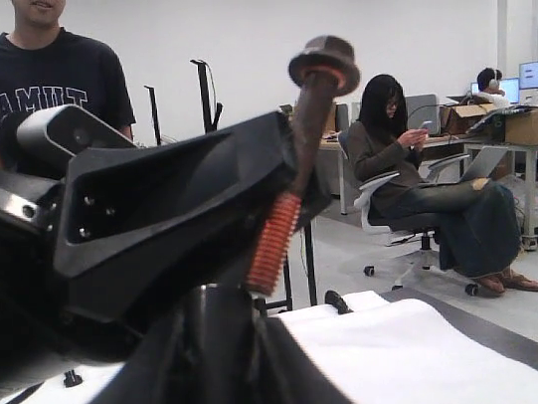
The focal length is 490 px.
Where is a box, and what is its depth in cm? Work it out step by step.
Location: (521, 126)
Endpoints: (521, 113), (521, 144)
Span in the image = 144 - 113 = 31 px
Physical span ≈ 19.6 cm
Depth = focal length * physical span / span in the image = 490 * 19.6 / 31 = 309.8 cm
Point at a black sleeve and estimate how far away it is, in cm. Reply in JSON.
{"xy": [118, 111], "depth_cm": 126.8}
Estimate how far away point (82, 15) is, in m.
4.15
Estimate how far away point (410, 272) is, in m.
3.00
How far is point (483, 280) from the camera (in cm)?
263.4
